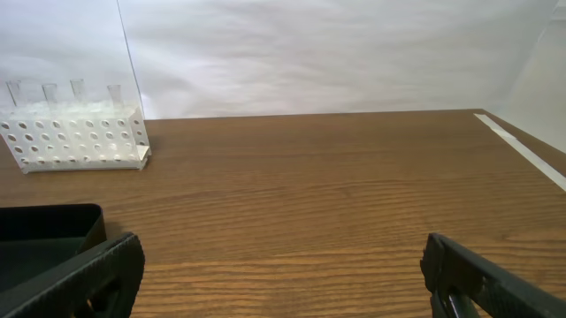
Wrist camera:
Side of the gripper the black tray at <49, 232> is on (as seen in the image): left
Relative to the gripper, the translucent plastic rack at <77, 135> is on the left.
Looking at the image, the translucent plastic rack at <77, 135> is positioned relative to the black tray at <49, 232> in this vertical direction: up.
